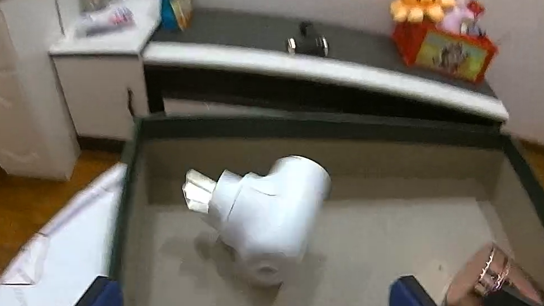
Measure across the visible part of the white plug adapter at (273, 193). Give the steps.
Actual span ≈ 6.2 cm
Edges: (218, 240), (313, 160)
Span in pixels = √((313 - 218)² + (240 - 160)²) = 124 px
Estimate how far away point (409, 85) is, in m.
0.907
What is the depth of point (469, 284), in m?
0.162
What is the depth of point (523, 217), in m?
0.202
